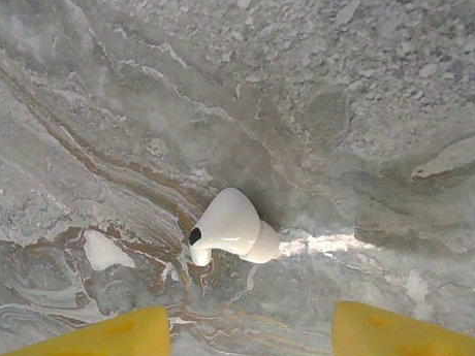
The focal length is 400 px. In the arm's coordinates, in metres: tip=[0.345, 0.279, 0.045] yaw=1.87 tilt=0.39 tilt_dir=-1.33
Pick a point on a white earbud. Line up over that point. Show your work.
White earbud: pixel (230, 227)
Spot straight below the gripper: (288, 256)
Offset right in the picture ≈ -0.012 m
Offset up in the picture ≈ 0.014 m
Picture right, in the arm's axes = (cos(yaw), sin(yaw)) = (cos(1.87), sin(1.87)) = (-0.295, 0.956)
Picture up, in the arm's axes = (-sin(yaw), cos(yaw)) = (-0.956, -0.295)
Move = offset right × picture right + offset up × picture up = -0.012 × (-0.295, 0.956) + 0.014 × (-0.956, -0.295) = (-0.010, -0.016) m
New position = tip + move = (0.345, 0.279) + (-0.010, -0.016) = (0.335, 0.263) m
Length of the move = √((-0.010)² + (-0.016)²) = 0.019 m
Already lined up (within 0.02 m)? 0.019 < 0.02, so yes
